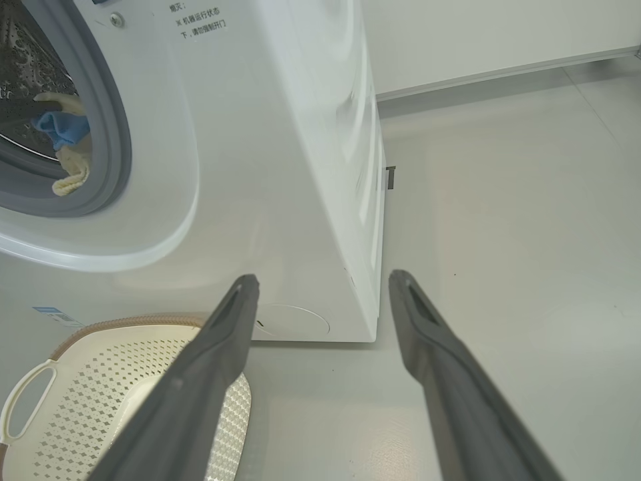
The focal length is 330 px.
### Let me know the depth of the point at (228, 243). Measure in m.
0.302 m

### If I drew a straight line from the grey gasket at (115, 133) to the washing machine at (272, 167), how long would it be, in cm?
13.6 cm

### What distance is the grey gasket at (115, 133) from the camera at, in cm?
25.6 cm

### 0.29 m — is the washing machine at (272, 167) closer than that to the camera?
Yes

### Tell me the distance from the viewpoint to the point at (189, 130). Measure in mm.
223 mm

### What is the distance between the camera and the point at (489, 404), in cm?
6.3 cm

